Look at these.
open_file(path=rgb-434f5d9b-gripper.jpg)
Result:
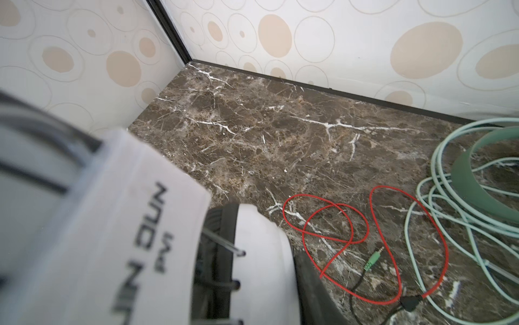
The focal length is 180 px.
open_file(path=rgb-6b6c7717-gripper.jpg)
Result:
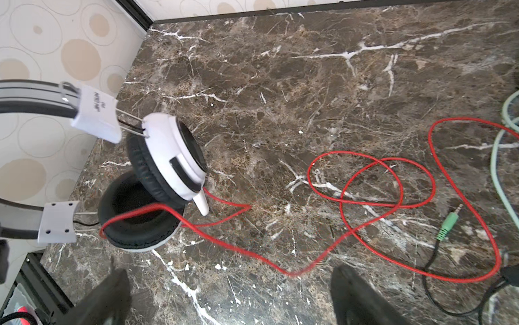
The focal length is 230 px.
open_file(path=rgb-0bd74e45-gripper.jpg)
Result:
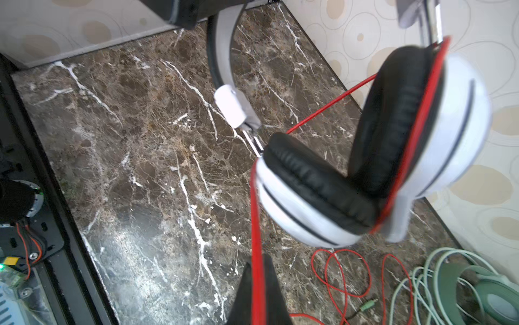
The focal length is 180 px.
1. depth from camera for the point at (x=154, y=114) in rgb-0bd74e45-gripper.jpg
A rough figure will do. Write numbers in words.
Forty centimetres.
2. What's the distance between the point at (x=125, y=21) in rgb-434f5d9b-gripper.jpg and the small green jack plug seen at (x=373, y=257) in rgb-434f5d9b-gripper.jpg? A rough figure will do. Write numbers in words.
Eighty-eight centimetres.
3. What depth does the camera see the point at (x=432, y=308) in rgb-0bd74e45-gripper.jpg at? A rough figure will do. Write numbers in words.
Forty-one centimetres.
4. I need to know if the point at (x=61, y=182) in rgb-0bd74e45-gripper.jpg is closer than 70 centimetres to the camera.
Yes.
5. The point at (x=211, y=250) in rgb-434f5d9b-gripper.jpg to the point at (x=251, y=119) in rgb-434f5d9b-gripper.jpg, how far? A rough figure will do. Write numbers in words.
Forty-five centimetres.
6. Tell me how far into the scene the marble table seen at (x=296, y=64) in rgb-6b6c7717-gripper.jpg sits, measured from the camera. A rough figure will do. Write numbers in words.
Forty-five centimetres.
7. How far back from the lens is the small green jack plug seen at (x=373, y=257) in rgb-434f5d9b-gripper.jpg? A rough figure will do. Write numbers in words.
Thirty centimetres.
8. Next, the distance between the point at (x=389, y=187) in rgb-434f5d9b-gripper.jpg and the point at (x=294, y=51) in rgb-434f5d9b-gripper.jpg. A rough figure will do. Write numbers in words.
Thirty-nine centimetres.
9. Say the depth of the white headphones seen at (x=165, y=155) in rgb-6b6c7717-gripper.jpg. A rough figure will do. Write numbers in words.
Twenty-one centimetres.
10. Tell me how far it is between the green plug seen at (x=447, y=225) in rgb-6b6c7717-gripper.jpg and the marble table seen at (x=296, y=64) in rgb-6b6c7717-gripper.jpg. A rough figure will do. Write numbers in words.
Thirty-two centimetres.
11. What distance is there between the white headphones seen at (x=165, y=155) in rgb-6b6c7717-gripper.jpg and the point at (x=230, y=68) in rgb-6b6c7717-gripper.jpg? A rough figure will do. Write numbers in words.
Thirty-five centimetres.
